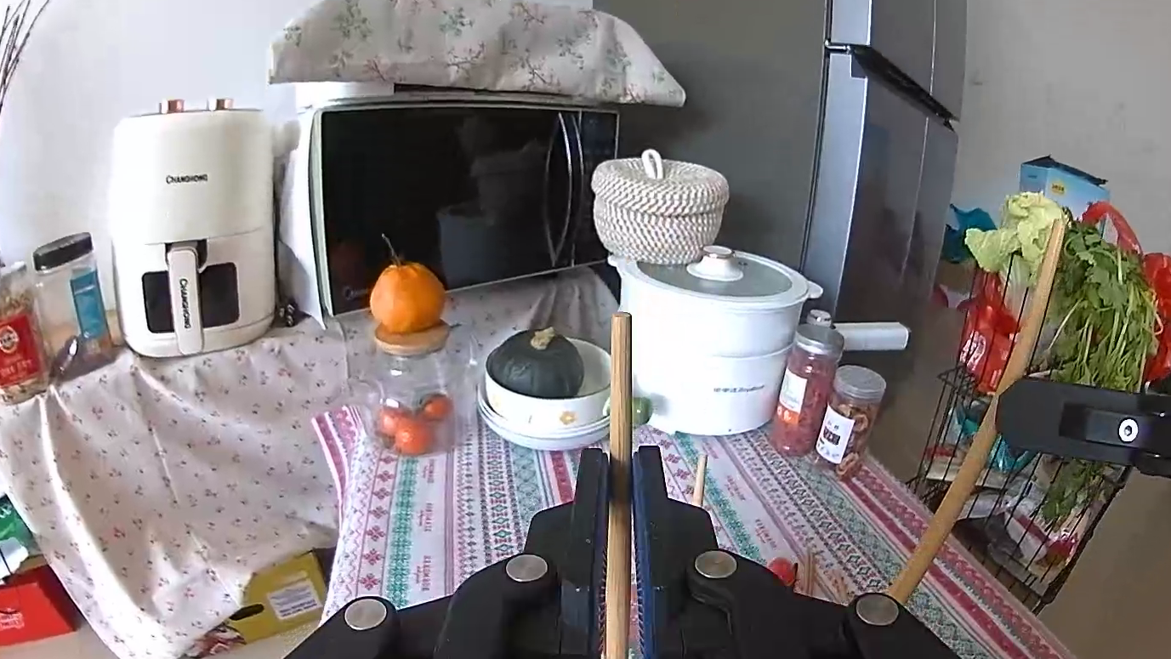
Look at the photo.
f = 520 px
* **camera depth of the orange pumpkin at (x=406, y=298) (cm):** 50
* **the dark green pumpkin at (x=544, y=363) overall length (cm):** 11
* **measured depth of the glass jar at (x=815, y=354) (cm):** 55
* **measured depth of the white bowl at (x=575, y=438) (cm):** 56
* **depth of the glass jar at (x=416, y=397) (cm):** 56
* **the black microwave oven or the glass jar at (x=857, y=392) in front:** glass jar
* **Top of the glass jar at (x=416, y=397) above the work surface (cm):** 12
